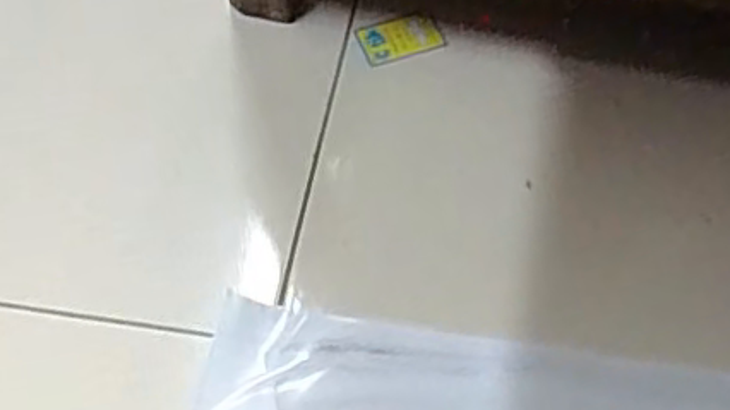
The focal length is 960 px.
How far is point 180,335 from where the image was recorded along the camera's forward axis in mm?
570

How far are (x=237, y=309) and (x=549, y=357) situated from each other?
0.19 metres

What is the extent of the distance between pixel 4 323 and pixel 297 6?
0.31 m

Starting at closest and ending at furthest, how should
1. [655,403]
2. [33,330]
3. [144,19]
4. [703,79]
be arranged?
[655,403], [33,330], [703,79], [144,19]

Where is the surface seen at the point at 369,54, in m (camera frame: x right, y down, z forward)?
(0.003, -0.111, 0.704)

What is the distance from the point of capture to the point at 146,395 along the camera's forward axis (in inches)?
21.74

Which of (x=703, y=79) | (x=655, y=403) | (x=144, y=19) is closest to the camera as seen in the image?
(x=655, y=403)

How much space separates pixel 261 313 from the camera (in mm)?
575

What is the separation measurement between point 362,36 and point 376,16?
2.5 centimetres

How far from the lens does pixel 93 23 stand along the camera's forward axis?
74.5cm

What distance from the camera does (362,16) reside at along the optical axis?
71.9 centimetres

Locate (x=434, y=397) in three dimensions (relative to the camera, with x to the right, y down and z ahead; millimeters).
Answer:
(39, 109, 540)

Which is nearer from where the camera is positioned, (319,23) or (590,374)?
(590,374)

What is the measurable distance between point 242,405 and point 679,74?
374mm

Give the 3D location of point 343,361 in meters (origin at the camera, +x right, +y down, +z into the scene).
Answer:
(-0.013, 0.091, 0.557)

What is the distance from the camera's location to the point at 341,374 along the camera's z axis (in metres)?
0.55

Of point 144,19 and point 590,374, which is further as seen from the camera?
point 144,19

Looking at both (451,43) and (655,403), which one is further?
(451,43)

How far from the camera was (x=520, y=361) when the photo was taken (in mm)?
548

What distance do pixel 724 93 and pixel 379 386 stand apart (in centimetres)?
32.1

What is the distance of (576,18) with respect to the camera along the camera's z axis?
65.2 centimetres

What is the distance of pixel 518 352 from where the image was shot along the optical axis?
1.809ft

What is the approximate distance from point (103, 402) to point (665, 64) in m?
0.43
